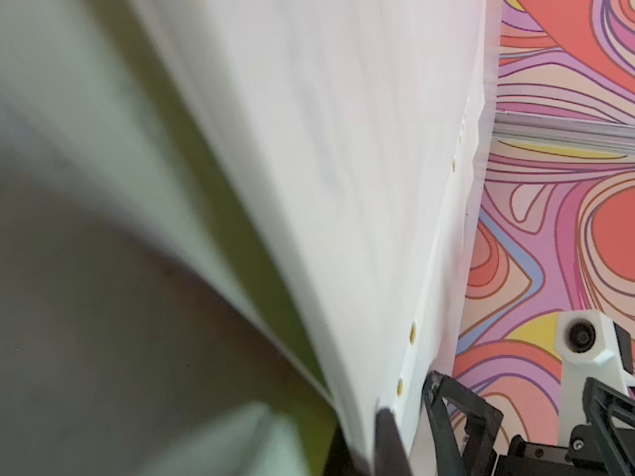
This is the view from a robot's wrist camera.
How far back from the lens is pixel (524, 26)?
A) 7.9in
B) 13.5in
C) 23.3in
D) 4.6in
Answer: C
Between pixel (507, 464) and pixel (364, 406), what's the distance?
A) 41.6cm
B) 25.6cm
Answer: B
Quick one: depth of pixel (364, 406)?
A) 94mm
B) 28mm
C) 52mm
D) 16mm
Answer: A
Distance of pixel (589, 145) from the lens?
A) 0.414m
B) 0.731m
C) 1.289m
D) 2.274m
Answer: B
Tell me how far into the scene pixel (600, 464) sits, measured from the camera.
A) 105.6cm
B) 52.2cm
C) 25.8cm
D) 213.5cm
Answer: C
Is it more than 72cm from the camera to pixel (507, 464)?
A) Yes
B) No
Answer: B
